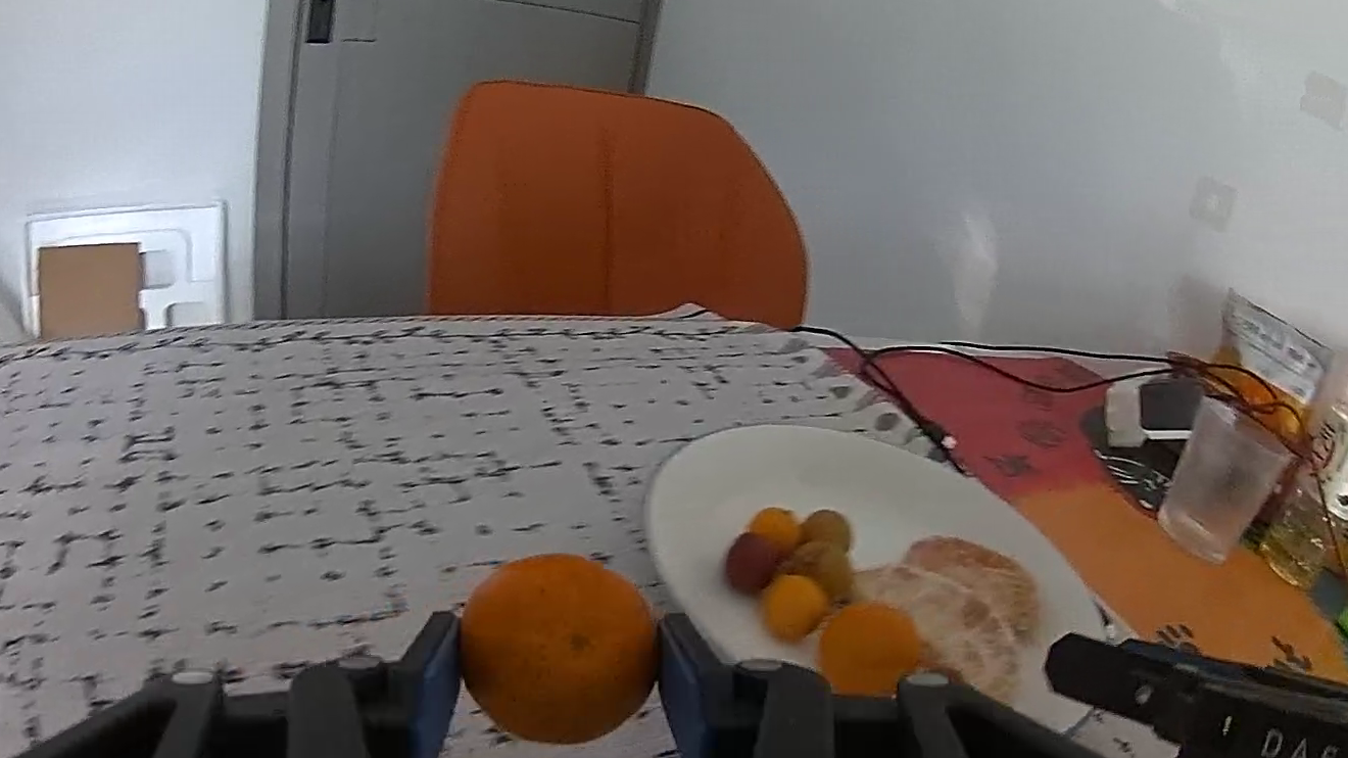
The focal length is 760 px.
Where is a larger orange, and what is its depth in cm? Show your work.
Location: (557, 632)
Edge pixels: (559, 555), (559, 743)
Span in the image = 743 − 555 = 188 px
Actual span ≈ 3.5 cm
Distance = focal length × actual span ÷ span in the image = 760 × 3.5 ÷ 188 = 14.1 cm
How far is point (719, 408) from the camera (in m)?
0.457
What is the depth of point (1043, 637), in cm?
27.8
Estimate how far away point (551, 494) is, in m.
0.347
